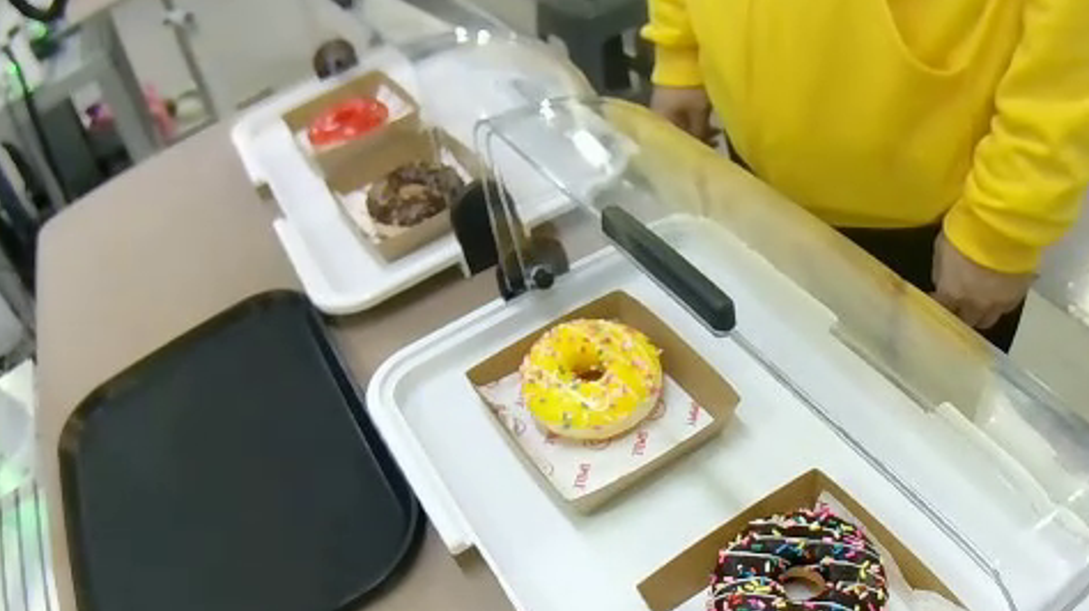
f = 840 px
Not the length, the width: how wide is the yellow donut at (591, 373)?
(A) 6 cm
(B) 25 cm
(C) 15 cm
(D) 9 cm
=> (D)
I want to know how far the black tray at (240, 508) is from the camera.
(A) 58 cm
(B) 30 cm
(C) 112 cm
(D) 16 cm
=> (A)
